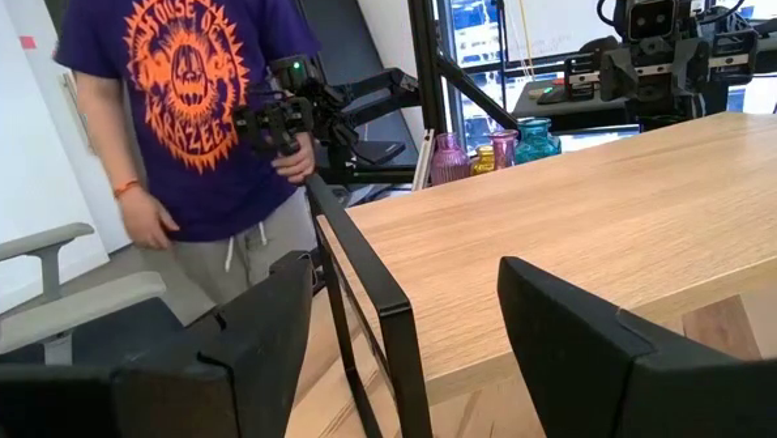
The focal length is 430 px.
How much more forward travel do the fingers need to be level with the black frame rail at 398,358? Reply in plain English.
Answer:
Along where the gripper points, the separation between its tips and the black frame rail at 398,358 is 1.3cm.
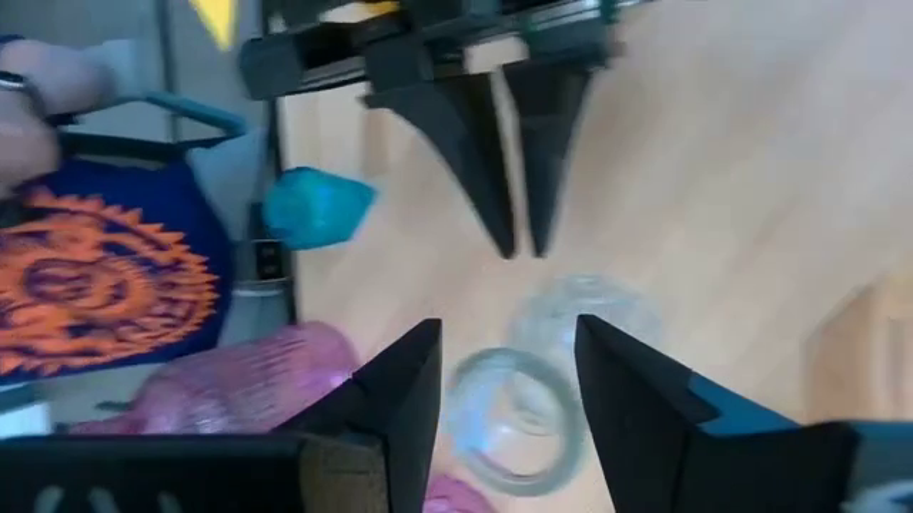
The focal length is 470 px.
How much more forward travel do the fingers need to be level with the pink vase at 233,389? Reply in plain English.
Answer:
Along where the gripper points, the separation between its tips and the pink vase at 233,389 is 8.8cm.
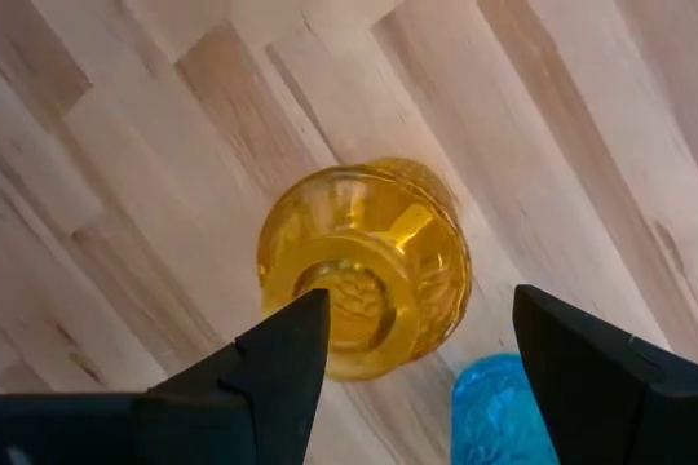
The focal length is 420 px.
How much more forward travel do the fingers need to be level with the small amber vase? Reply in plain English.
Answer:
Along where the gripper points, the separation between its tips and the small amber vase is 0.6cm.
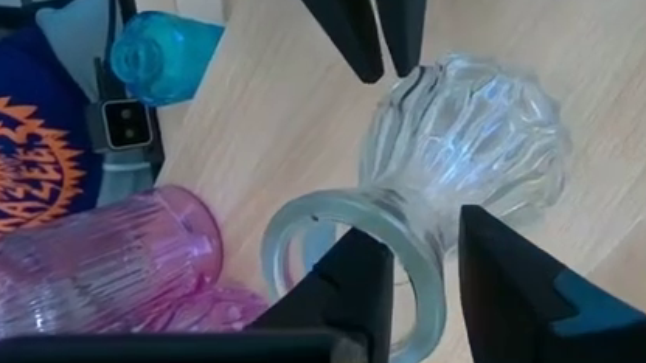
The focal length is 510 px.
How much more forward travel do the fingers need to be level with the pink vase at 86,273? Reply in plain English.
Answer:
Along where the gripper points, the separation between its tips and the pink vase at 86,273 is 8.0cm.
